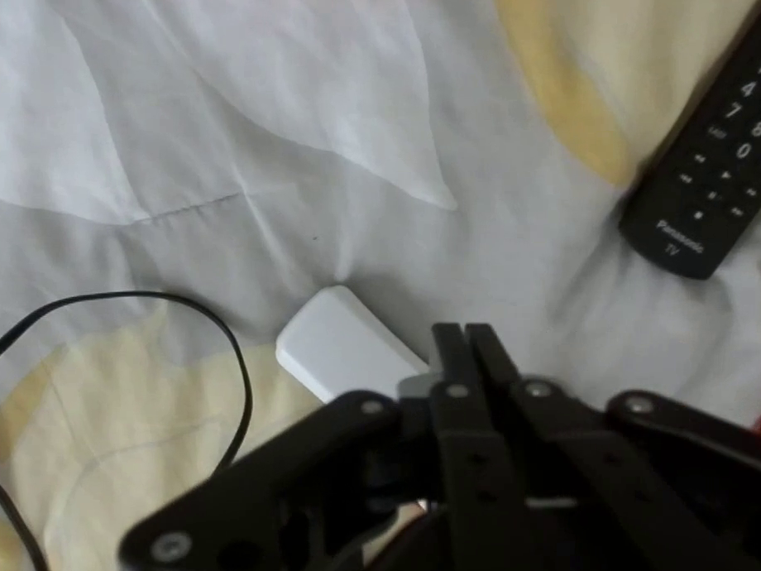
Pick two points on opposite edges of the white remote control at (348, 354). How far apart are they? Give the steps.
Real span ≈ 4.4 cm
Endpoints: (312, 392), (380, 323)
Span in pixels = sqrt((380 - 312)^2 + (392 - 323)^2) = 97 px
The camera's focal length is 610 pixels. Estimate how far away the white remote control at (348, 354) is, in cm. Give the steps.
Distance = focal length * real span / span in pixels = 610 * 4.4 / 97 = 27.7 cm
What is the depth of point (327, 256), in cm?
28.6
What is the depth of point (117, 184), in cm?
27.4
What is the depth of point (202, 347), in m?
0.29
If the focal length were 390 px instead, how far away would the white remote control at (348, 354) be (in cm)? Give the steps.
Distance = focal length * real span / span in pixels = 390 * 4.4 / 97 = 17.7 cm
